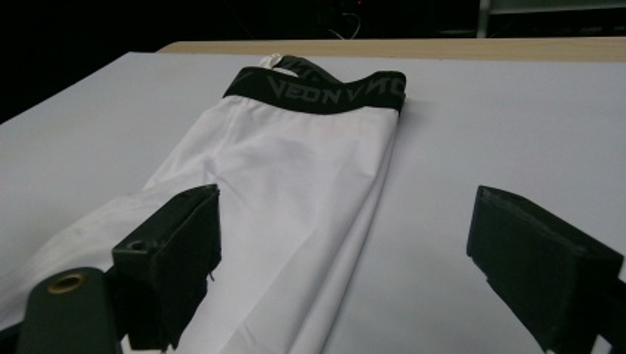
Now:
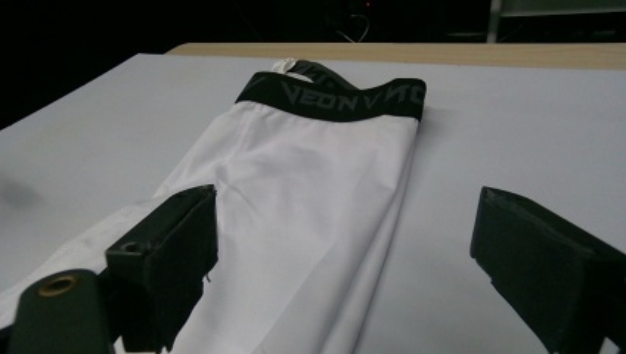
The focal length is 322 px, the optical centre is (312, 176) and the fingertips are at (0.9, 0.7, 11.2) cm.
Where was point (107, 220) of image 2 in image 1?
[98, 211]
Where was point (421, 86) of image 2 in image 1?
[401, 78]
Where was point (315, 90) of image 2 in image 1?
[300, 84]
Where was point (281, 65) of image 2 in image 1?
[267, 61]
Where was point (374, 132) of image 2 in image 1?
[356, 123]
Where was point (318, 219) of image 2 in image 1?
[301, 206]
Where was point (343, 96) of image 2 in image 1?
[326, 90]
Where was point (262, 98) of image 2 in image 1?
[248, 92]
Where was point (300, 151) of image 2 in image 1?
[285, 142]
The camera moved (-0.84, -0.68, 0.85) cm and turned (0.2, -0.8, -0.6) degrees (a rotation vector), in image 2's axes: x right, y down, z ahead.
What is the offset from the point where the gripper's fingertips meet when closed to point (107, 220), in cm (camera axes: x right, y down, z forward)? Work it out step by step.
Match in image 1: (98, 211)
Lens distortion: small, but the parallax is too slight for a reliable depth
Depth ≈ 22.1 cm
Right of the camera ≈ -14.3 cm
Down from the camera ≈ 3.0 cm
From the fingertips = (right, down, depth) − fingertips = (-14.3, 3.0, 22.1) − (0.9, 0.7, 11.2) = (-15.2, 2.3, 10.9) cm
If I closed now, would that point be between the fingertips? no
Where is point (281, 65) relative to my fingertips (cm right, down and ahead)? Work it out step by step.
Match in image 1: (267, 61)
Lens distortion: small
Without the rotation = (267, 61) rotated by (-0.2, 0.8, 0.6) degrees = (273, 62)
Disparity in x = 273 − 281 = -8 px, too small to triangulate
Depth ≈ 29.6 cm
Right of the camera = (x − centre x) × depth / focal length = (281 − 312) × 29.6 / 322 = -2.8 cm
Down from the camera = (y − centre y) × depth / focal length = (65 − 176) × 29.6 / 322 = -10.2 cm
From the fingertips = (right, down, depth) − fingertips = (-2.8, -10.2, 29.6) − (0.9, 0.7, 11.2) = (-3.7, -10.9, 18.4) cm
If I closed now, would that point be between the fingertips? no
